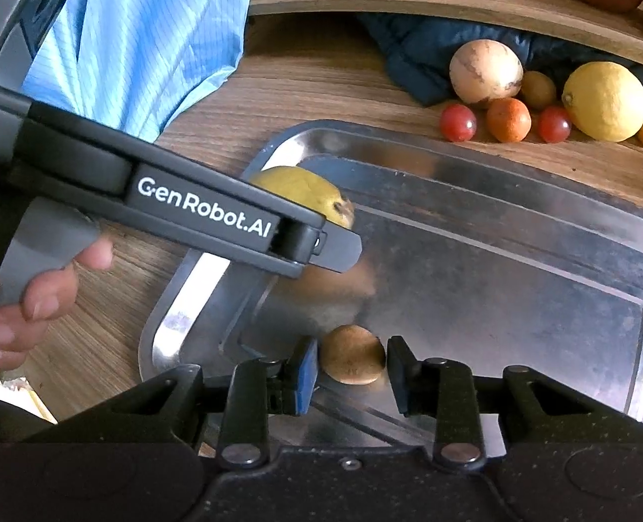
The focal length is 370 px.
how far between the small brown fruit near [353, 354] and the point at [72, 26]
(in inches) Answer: Just about 11.5 inches.
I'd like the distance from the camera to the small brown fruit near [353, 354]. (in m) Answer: The depth is 0.136 metres.
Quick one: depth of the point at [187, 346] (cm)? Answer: Roughly 19.5 centimetres.
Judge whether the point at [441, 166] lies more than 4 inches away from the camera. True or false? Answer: true
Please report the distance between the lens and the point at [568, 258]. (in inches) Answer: The camera is 6.4 inches from the point at [568, 258].
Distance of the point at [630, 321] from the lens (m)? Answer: Maybe 0.138 metres.
